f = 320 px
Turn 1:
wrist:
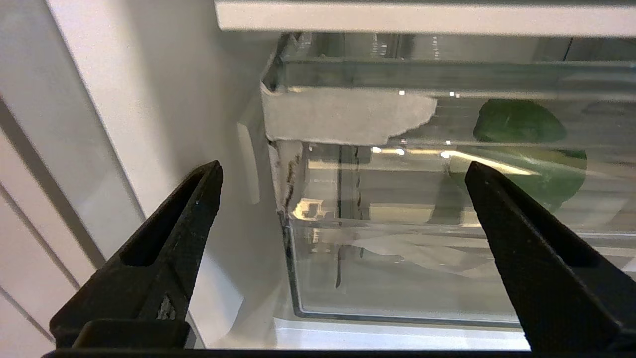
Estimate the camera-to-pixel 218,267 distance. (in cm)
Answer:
14.8 cm
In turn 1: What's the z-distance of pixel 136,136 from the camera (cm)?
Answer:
10.9 cm
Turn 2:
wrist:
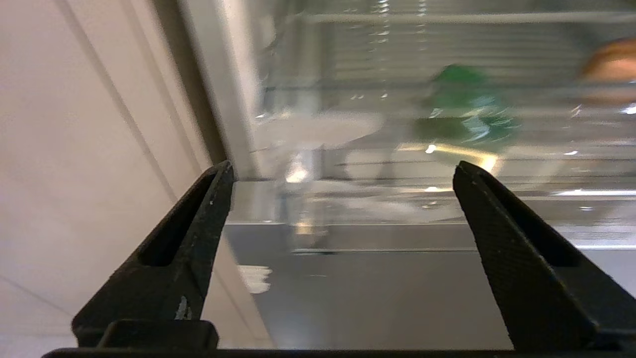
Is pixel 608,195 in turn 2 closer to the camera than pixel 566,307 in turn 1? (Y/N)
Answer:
N
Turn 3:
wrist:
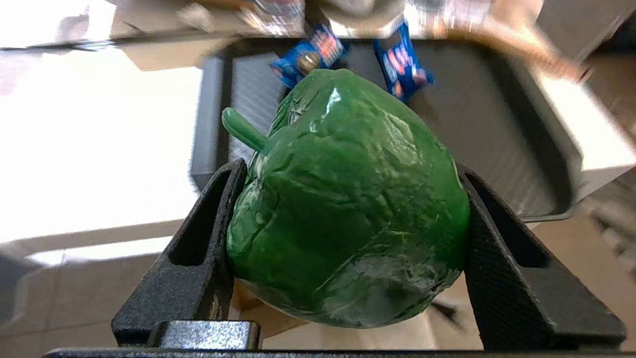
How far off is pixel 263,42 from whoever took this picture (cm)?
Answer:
47.7 cm
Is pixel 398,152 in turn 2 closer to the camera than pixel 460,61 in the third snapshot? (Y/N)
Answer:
Y
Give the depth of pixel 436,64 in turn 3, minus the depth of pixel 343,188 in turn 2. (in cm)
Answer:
11.5 cm
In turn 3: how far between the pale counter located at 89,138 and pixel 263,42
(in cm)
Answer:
26.4 cm
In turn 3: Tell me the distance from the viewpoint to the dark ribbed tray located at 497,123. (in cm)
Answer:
43.1 cm
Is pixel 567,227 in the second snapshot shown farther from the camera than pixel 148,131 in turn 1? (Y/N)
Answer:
Y
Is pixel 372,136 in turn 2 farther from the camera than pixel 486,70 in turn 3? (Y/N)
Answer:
N
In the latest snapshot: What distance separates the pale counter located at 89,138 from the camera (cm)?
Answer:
37.3 cm
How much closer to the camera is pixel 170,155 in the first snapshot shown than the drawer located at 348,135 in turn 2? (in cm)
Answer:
23.7 cm
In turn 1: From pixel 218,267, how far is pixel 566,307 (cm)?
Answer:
12.9 cm
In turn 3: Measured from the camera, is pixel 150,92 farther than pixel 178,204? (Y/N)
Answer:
Y
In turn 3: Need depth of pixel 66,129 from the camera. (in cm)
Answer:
37.6 cm
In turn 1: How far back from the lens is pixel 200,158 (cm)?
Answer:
13.0 cm
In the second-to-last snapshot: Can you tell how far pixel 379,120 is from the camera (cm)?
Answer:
34.8 cm
